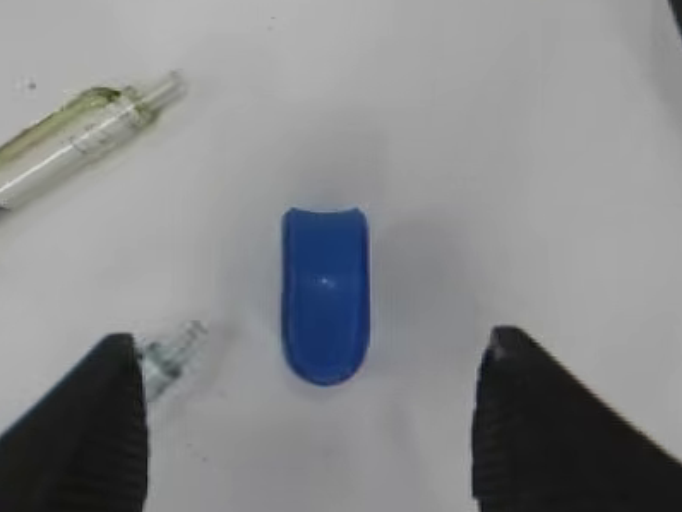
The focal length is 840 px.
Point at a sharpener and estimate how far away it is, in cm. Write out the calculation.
Location: (328, 288)
Opposite edges: (324, 211), (324, 386)
Span in the image = 386 - 211 = 175 px
Real span: about 3.9 cm
Distance = focal length * real span / span in the image = 840 * 3.9 / 175 = 18.7 cm
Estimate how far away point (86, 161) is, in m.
0.21
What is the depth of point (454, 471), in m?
0.21
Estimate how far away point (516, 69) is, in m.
0.22
